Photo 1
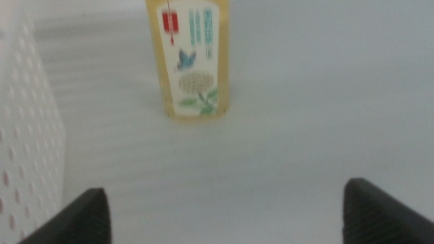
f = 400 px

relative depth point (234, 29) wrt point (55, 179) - 17.0 cm.
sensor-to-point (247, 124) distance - 35.7 cm.
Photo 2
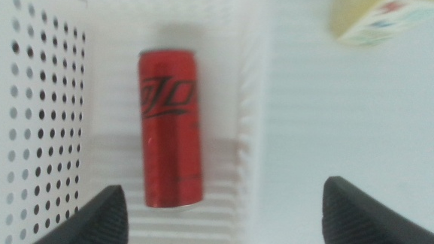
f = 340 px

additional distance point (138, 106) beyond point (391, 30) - 5.2 cm.
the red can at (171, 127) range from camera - 27.5 cm.
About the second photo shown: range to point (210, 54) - 33.7 cm.
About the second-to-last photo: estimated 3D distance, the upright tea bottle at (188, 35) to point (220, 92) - 7.0 cm.
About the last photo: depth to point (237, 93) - 34.2 cm.
